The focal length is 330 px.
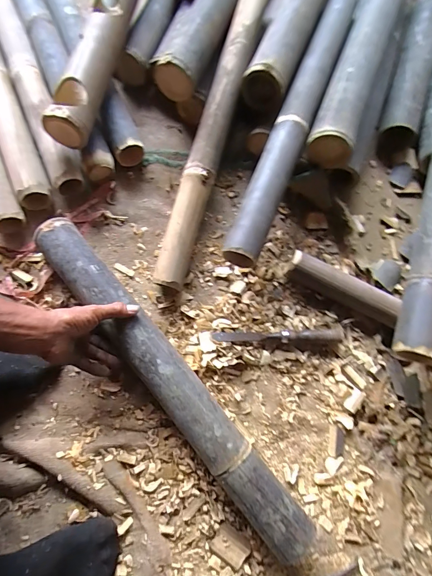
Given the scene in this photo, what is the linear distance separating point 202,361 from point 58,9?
30.19 inches

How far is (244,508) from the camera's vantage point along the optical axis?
45.9 cm

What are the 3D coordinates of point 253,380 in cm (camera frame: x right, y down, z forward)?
(6.5, 16.2, 57.3)

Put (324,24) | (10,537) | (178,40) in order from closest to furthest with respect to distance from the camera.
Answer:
(10,537) < (178,40) < (324,24)

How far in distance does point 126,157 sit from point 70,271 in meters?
0.251

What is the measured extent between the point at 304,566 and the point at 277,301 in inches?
16.52

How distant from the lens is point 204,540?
1.627 ft

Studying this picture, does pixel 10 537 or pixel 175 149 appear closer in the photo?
pixel 10 537

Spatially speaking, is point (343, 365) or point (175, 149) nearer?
point (343, 365)

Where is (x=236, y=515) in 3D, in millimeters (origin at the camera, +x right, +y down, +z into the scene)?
(31, 354, 504)

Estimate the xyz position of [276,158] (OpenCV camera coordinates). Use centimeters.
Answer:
(10.0, -21.6, 55.8)

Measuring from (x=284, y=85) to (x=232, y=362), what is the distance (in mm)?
503

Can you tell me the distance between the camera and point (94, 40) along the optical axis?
22.84 inches

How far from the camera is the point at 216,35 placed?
0.628 m

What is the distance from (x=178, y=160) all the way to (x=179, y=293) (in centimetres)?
27.9

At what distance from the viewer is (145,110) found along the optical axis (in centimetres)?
69.9

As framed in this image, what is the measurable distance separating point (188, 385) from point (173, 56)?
0.540 m

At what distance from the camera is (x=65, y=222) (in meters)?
0.550

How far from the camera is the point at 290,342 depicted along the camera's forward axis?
0.581 meters

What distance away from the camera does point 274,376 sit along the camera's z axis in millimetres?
577

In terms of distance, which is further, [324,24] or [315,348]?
[324,24]

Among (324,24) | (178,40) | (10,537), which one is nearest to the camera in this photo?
(10,537)

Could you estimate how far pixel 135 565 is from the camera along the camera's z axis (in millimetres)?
481
